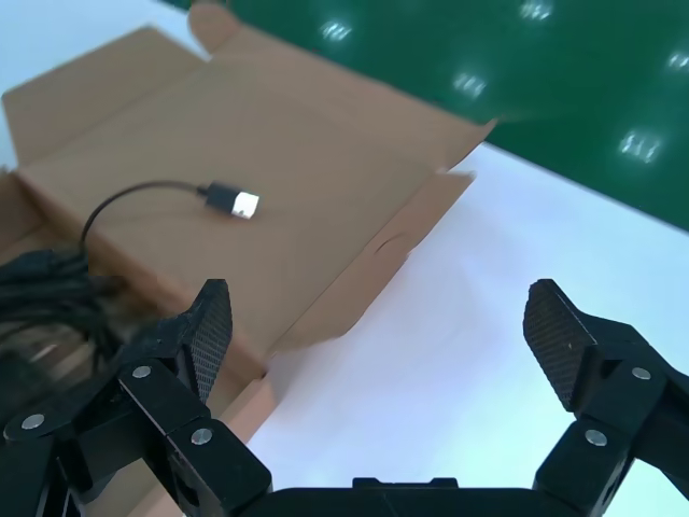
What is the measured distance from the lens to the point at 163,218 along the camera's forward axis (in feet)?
0.942

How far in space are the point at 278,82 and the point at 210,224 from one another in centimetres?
15.3

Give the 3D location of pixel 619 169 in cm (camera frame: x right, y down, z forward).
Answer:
(21.3, -6.9, 36.3)

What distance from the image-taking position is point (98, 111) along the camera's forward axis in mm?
335

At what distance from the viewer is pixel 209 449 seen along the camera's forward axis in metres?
0.077

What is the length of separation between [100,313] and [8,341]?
0.189ft

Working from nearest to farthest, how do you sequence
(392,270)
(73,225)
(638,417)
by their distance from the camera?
(638,417) → (392,270) → (73,225)

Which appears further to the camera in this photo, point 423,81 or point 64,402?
point 423,81

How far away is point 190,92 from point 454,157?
208 millimetres

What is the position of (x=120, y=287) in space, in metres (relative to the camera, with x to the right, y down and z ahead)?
(-0.147, 0.019, 0.304)

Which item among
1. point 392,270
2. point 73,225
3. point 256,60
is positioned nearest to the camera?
point 392,270

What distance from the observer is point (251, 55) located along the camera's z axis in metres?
0.391

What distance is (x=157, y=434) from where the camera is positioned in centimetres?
9.0

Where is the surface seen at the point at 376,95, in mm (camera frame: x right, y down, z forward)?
(24, -126, 364)

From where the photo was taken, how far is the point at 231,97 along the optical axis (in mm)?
361

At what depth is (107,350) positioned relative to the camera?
0.932 feet

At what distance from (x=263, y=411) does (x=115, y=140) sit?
0.699 feet

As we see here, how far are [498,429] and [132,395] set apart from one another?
0.742 feet

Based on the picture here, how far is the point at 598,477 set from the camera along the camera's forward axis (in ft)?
0.232

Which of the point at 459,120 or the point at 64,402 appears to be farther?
the point at 459,120

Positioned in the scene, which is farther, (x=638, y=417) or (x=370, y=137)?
(x=370, y=137)

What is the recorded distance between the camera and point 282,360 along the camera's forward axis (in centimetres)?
29.3

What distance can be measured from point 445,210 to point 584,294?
4.62 inches
